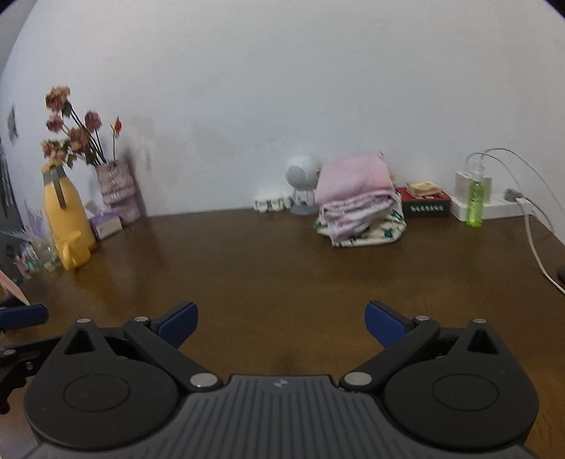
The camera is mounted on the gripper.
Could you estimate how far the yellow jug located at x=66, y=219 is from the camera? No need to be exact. 62 centimeters
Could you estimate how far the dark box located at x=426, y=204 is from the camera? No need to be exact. 47 centimeters
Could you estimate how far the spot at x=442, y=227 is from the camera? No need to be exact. 43 centimeters
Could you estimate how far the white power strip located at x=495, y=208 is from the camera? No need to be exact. 41 centimeters
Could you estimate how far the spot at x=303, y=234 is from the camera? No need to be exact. 52 centimeters
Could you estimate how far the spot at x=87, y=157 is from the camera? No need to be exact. 72 centimeters
